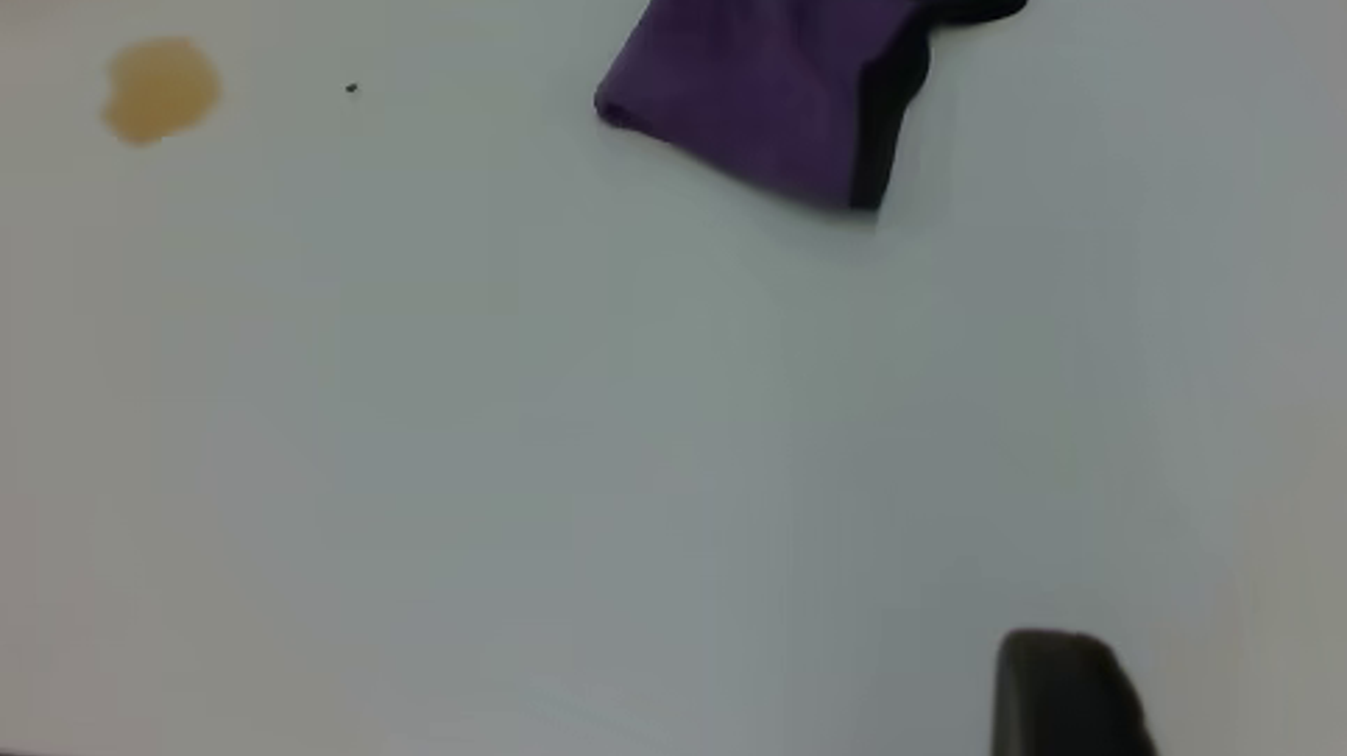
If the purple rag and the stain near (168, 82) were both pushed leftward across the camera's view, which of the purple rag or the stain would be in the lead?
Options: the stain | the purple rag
the stain
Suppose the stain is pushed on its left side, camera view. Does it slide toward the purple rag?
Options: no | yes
yes
